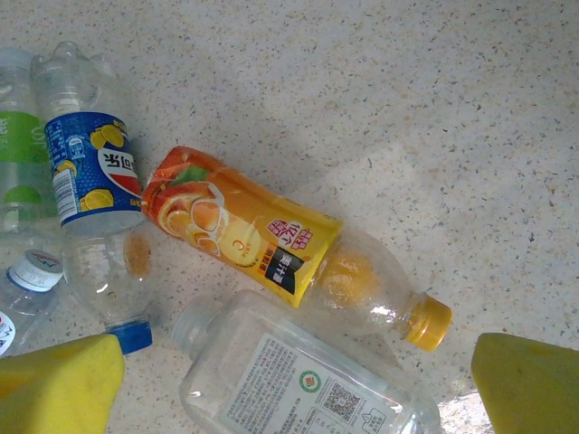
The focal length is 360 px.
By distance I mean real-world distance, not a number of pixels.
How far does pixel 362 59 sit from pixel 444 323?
0.20 metres

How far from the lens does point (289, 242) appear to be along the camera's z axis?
0.20 metres

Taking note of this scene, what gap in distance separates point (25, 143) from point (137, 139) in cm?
7.9

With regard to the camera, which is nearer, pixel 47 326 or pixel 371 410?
pixel 371 410

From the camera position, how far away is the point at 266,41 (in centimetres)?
29.1

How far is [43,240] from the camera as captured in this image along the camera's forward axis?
302mm

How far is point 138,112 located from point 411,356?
0.29 metres

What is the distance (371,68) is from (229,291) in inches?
8.01

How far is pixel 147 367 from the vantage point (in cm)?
27.4

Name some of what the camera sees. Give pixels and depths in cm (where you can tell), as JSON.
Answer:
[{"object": "square clear bottle", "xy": [298, 380]}, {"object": "blue-yellow label bottle", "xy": [90, 172], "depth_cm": 24.2}, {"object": "orange-label bottle", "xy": [244, 231], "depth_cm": 21.2}]

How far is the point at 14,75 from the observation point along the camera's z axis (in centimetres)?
27.8

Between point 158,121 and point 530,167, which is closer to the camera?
point 530,167

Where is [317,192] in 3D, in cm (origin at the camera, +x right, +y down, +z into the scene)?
(2.0, -2.1, 26.7)

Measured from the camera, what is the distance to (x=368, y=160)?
0.26 meters

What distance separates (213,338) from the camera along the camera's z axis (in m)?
0.22

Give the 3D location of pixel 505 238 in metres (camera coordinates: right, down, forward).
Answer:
(0.145, 0.012, 0.238)

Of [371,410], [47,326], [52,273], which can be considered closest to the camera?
[371,410]

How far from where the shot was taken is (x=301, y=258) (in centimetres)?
20.0
